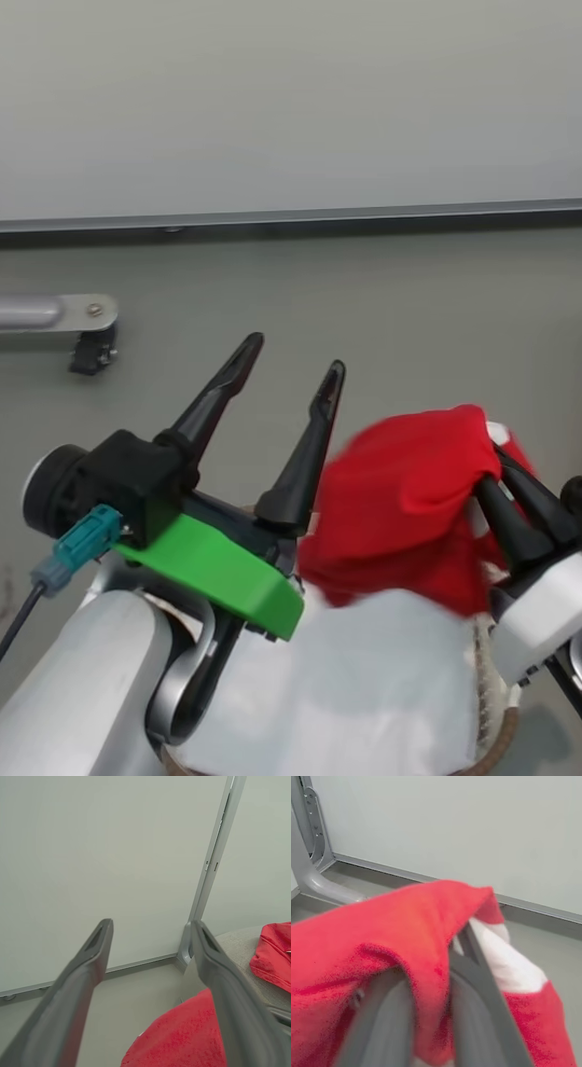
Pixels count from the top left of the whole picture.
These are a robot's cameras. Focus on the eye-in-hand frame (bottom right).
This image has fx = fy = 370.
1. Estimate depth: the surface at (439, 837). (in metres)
It's 0.683 m away.
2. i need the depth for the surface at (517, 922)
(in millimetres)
Around 761 mm.
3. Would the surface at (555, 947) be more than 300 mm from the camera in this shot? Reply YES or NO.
YES
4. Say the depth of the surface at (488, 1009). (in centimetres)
7.3 cm or so.
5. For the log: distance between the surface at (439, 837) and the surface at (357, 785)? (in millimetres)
Best guess: 190 mm.
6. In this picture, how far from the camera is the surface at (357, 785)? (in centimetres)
Maybe 68.3 cm.
